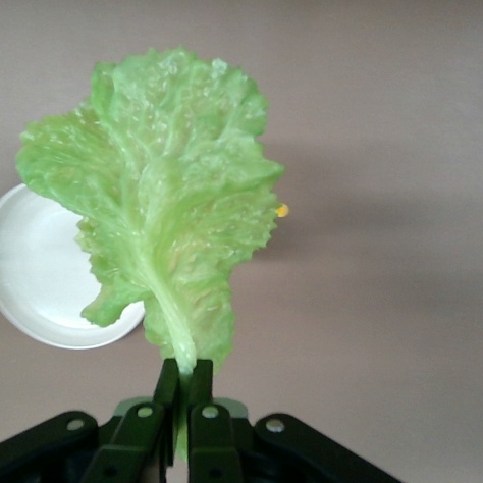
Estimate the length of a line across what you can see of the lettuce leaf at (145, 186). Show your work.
Real size: about 11.5 cm
Endpoints: (97, 324), (192, 53)
Size in the image = sqrt((192 - 97)^2 + (324 - 53)^2) = 287 px
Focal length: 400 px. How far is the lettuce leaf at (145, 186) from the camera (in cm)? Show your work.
Depth = focal length * real size / size in the image = 400 * 11.5 / 287 = 16.0 cm
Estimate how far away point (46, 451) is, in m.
0.099
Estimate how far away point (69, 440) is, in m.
0.103
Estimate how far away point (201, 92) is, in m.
0.156
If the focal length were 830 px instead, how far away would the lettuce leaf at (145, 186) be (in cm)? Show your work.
Depth = focal length * real size / size in the image = 830 * 11.5 / 287 = 33.3 cm
